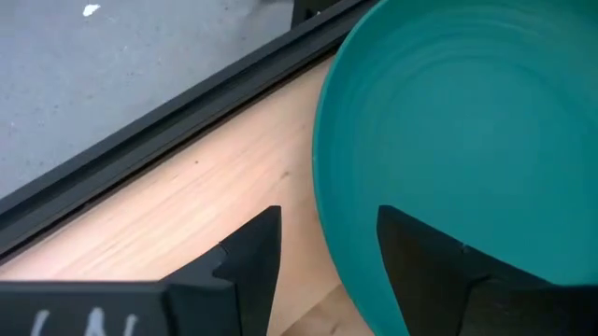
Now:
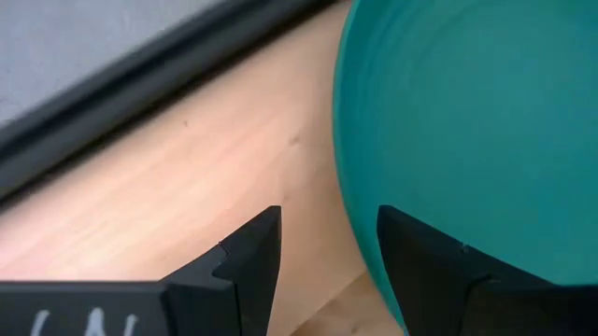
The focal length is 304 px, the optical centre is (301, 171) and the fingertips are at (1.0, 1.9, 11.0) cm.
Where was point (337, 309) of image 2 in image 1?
[319, 312]
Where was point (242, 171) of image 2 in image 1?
[243, 199]
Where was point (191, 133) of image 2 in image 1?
[200, 168]
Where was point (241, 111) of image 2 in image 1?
[241, 151]
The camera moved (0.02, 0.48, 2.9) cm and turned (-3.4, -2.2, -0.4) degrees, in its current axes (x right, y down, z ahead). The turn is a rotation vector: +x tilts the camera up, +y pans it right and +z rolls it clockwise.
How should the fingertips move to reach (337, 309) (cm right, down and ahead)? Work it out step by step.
Match in image 1: (319, 312)
Lens distortion: small
Without the rotation = (319, 312) rotated by (3.4, 2.2, 0.4) degrees = (329, 291)
Disparity in y = 291 - 309 = -18 px
Pixels from centre = 291 - 171 = 120 px
Depth = (focal length * move down - pixels from centre * move ahead) / disparity = (304 * 0.48 - 120 * 2.9) / (-18) = (145.92 - 348) / (-18) = -202.08 / (-18) = 11.2 cm
Right of the camera = (x - centre x) * depth / focal length = (337 - 301) * 11.2 / 304 = 1.3 cm
Down from the camera = (y - centre y) * depth / focal length = (309 - 171) * 11.2 / 304 = 5.1 cm
From the fingertips = (right, down, depth) - fingertips = (1.3, 5.1, 11.2) - (1.0, 1.9, 11.0) = (0.3, 3.2, 0.2) cm
Would the fingertips close on that exact spot? no
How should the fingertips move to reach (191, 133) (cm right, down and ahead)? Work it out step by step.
Match in image 1: (200, 168)
Lens distortion: small
Without the rotation = (200, 168) rotated by (3.4, 2.2, 0.4) degrees = (213, 149)
Disparity in x = 213 - 191 = 22 px
Pixels from centre = 213 - 301 = -88 px
Depth = (focal length * move right - pixels from centre * move ahead) / disparity = (304 * 0.02 - (-88) * 2.9) / 22 = (6.08 - (-255.2)) / 22 = 261.28 / 22 = 11.9 cm
Right of the camera = (x - centre x) * depth / focal length = (191 - 301) * 11.9 / 304 = -4.3 cm
Down from the camera = (y - centre y) * depth / focal length = (133 - 171) * 11.9 / 304 = -1.5 cm
From the fingertips = (right, down, depth) - fingertips = (-4.3, -1.5, 11.9) - (1.0, 1.9, 11.0) = (-5.3, -3.4, 0.9) cm
Would the fingertips close on that exact spot? no
